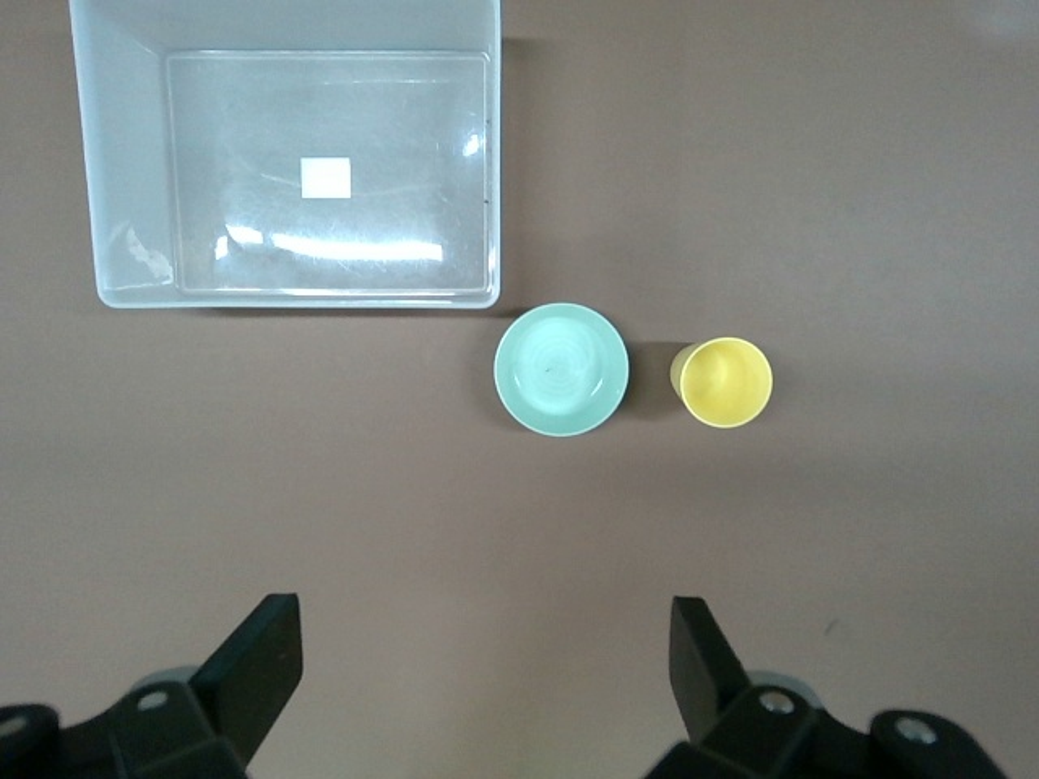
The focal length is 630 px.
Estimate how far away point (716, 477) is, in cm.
61.9
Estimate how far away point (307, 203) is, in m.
0.58
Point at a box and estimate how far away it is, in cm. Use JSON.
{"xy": [130, 286], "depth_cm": 52.1}
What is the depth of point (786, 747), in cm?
9.3
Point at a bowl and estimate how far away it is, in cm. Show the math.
Pixel: (559, 369)
Edge pixels: (500, 339), (622, 400)
Apparent span = √((622 − 500)² + (400 − 339)²) = 136 px
Real span ≈ 12.3 cm
Distance = focal length × real span / apparent span = 630 × 12.3 / 136 = 57.0 cm
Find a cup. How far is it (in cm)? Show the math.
Pixel: (724, 382)
Edge pixels: (721, 338), (721, 427)
Apparent span = 427 − 338 = 89 px
Real span ≈ 8.0 cm
Distance = focal length × real span / apparent span = 630 × 8.0 / 89 = 56.6 cm
